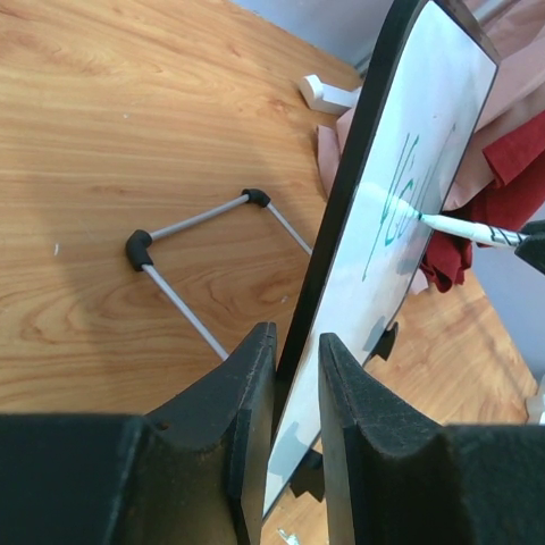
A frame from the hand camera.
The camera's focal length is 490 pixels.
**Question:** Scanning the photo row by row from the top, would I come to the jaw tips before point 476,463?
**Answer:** yes

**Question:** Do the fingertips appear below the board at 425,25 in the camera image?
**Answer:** yes

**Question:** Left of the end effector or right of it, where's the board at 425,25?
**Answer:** right

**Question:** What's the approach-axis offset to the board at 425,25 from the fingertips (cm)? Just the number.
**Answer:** 3.3

